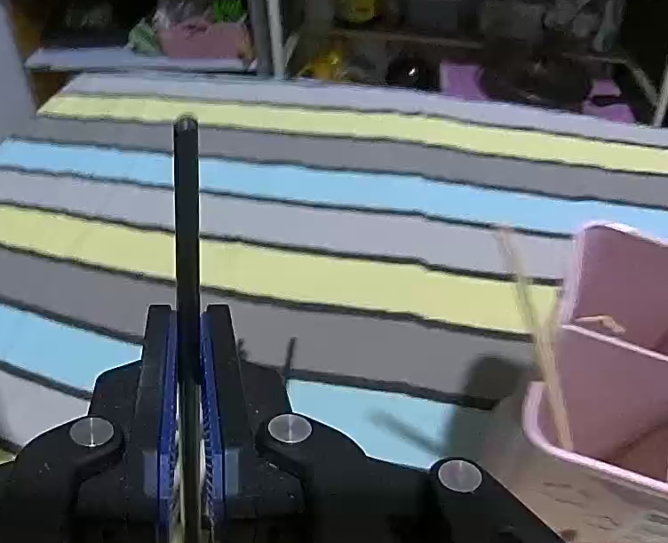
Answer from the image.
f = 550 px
What distance separates pixel (x=274, y=66) from the camera? Give it in cm. Leave out the unit. 123.5
checking depth order, pixel (x=465, y=130) or pixel (x=113, y=340) nearer the camera? pixel (x=113, y=340)
Does the camera see pixel (x=228, y=394) at a greater distance than pixel (x=424, y=384)? no
